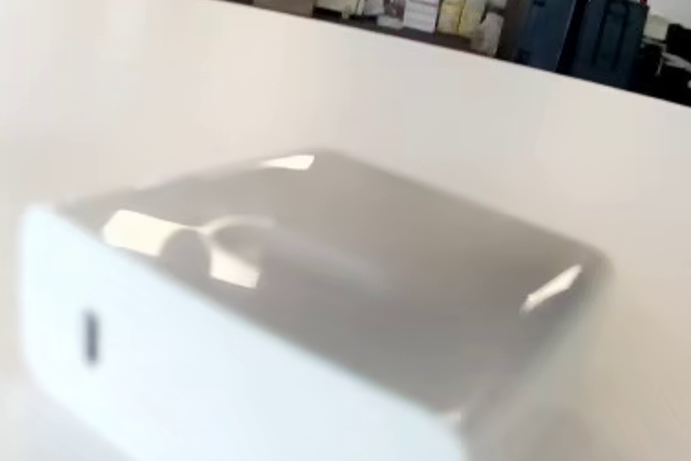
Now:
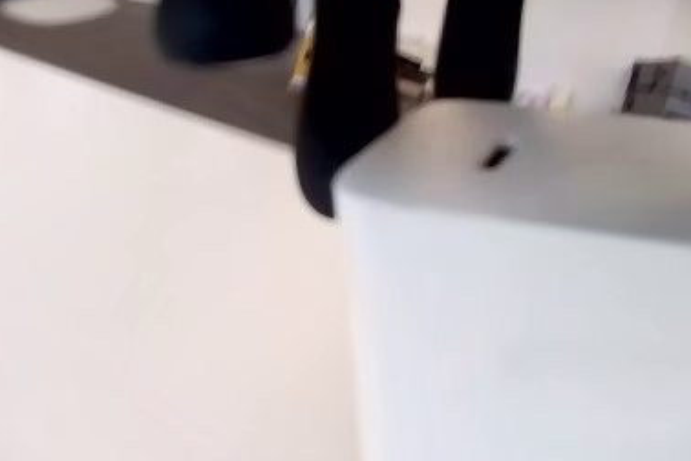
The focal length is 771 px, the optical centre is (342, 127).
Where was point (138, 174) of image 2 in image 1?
[53, 35]
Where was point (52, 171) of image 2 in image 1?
out of view
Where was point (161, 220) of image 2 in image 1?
[83, 70]
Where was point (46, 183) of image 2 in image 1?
out of view
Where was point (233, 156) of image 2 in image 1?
[146, 15]
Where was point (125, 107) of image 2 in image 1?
out of view
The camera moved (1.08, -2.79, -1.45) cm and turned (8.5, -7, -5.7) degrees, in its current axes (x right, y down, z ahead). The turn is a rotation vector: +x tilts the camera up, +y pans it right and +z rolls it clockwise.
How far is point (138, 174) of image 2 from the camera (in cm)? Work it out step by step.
Same point in image 1: (53, 35)
Lens distortion: too large to triangulate
Depth by eye ~ 39.9 cm
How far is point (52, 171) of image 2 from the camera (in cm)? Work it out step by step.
Same point in image 1: out of view, so can't triangulate
Depth by eye ~ 35.1 cm
